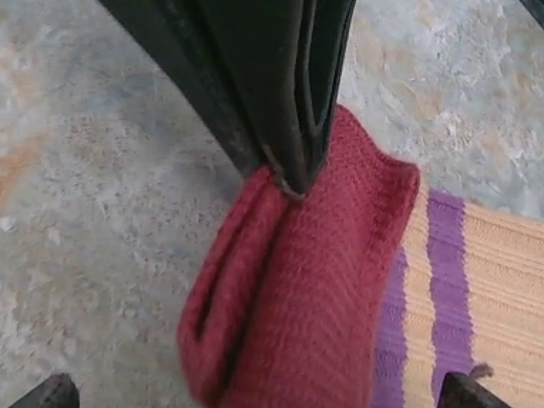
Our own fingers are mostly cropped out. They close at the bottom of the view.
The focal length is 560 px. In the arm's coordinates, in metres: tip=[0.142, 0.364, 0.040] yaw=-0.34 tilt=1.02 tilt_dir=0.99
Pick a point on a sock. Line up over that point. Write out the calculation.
Sock: pixel (276, 333)
Going straight down, the gripper lands at: (258, 406)
Gap right in the picture ≈ 0.002 m
Gap up in the picture ≈ 0.012 m
Picture right, in the arm's axes = (cos(yaw), sin(yaw)) = (cos(-0.34), sin(-0.34)) = (0.943, -0.333)
Picture up, in the arm's axes = (-sin(yaw), cos(yaw)) = (0.333, 0.943)
Move = gap right · picture right + gap up · picture up = 0.002 · (0.943, -0.333) + 0.012 · (0.333, 0.943) = (0.006, 0.011) m
Target = tip + move = (0.142, 0.364) + (0.006, 0.011) = (0.148, 0.375) m
Length of the move = √(0.006² + 0.011²) = 0.013 m
Lined up already (within 0.02 m)? 0.013 < 0.02, so yes
